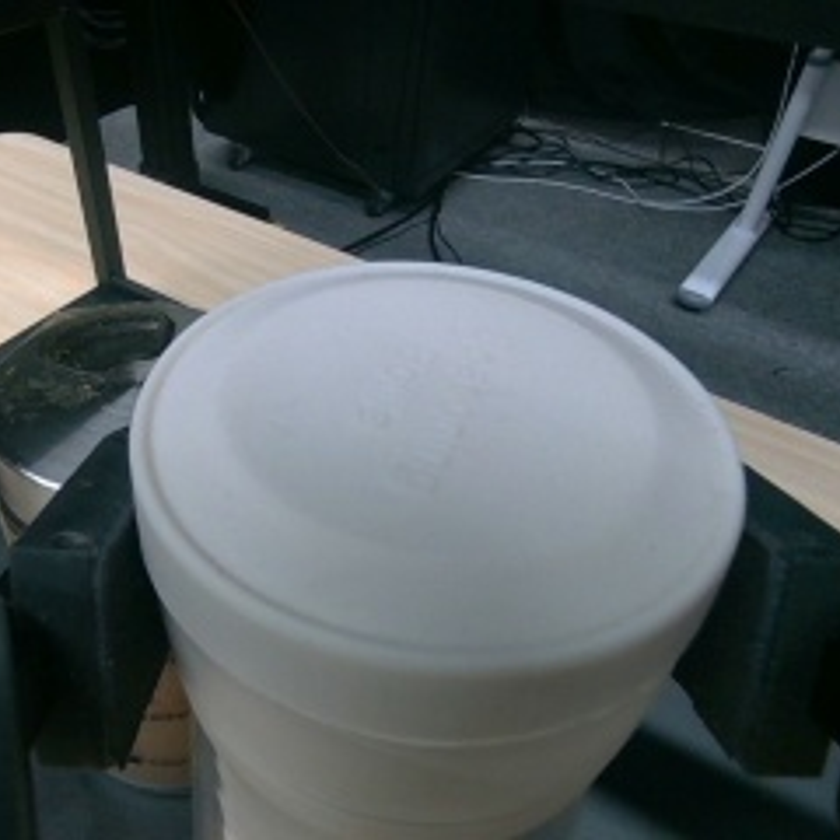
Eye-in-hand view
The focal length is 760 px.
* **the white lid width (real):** 5.3 cm
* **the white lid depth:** 6.9 cm
